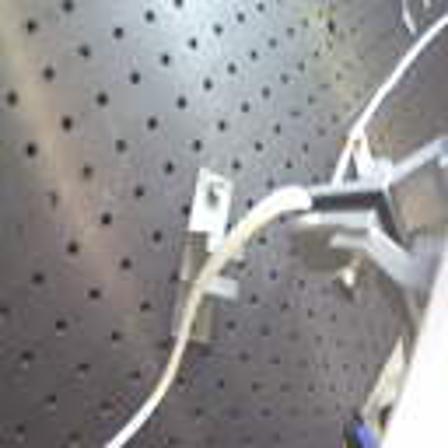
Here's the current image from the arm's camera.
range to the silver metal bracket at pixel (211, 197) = 25.0 centimeters.
